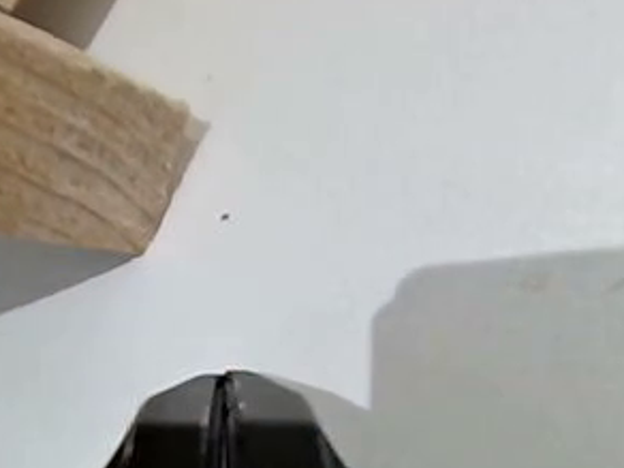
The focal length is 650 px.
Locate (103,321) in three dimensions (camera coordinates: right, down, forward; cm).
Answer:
(-4.2, 1.7, 12.7)

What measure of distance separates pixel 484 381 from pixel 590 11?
2.22 inches

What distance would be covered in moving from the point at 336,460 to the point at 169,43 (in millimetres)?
97

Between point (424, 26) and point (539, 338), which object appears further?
point (424, 26)

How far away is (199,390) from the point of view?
0.278 ft

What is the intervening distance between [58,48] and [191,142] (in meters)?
0.031

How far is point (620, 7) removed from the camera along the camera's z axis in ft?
0.353

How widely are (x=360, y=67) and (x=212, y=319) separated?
5.1 centimetres

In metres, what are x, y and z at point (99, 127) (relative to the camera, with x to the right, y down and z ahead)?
(-0.037, -0.019, 0.114)

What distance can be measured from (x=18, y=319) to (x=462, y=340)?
9.5 cm

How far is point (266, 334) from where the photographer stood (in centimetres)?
11.3

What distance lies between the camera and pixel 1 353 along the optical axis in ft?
0.448

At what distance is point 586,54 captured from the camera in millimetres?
107

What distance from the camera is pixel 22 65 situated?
0.105 metres

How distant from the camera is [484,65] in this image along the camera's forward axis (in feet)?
0.369

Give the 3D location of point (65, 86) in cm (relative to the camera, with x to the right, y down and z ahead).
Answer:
(-4.0, -2.4, 10.7)

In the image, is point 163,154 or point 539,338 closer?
point 539,338

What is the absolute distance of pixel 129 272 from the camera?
0.421 ft

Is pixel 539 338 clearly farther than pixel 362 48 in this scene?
No

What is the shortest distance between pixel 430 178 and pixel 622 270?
0.031 meters

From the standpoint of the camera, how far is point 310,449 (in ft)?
0.234
